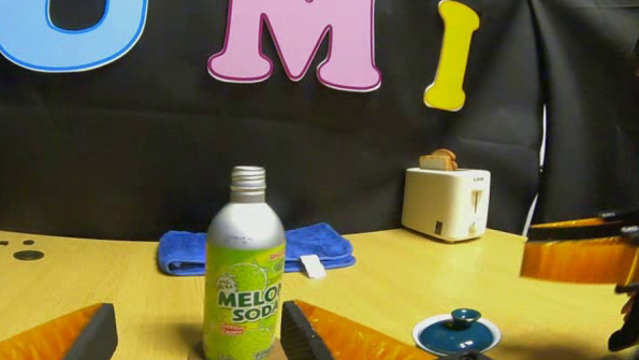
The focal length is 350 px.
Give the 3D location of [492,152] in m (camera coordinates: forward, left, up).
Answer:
(0.824, -0.465, 0.067)

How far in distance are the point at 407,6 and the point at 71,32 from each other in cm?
69.8

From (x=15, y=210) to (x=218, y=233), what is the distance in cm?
50.7

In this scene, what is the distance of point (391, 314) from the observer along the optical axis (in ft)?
1.270

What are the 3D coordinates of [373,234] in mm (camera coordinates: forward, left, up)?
(760, -125, -137)

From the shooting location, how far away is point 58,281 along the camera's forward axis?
1.126ft

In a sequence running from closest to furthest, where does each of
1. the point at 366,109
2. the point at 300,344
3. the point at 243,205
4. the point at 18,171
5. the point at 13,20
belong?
the point at 300,344
the point at 243,205
the point at 13,20
the point at 18,171
the point at 366,109

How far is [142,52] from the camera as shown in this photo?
467mm

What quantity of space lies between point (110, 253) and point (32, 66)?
1.279 ft

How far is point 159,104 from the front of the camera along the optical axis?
506 millimetres

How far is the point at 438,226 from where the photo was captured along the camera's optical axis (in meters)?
0.716

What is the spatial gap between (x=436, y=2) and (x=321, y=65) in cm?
40.9

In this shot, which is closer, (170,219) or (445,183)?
(170,219)

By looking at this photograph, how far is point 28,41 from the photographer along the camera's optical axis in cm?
36.1

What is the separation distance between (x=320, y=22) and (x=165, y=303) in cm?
59.1

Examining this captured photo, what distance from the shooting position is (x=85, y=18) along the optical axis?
1.314 ft

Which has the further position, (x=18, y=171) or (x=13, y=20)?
(x=18, y=171)

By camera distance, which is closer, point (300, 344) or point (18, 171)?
point (300, 344)

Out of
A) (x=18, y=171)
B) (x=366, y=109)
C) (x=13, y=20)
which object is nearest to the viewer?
(x=13, y=20)

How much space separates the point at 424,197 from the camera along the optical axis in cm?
74.8

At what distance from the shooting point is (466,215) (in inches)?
27.23

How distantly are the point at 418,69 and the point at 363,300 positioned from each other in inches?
22.23

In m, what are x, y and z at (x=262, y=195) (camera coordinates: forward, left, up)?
(0.246, 0.041, -0.012)
